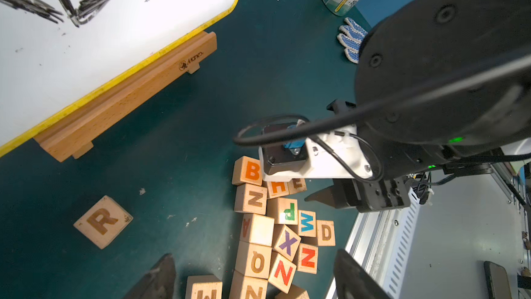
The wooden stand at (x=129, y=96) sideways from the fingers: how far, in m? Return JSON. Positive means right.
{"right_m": -0.11}
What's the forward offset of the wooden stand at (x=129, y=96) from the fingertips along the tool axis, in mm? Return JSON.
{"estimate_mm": 115}
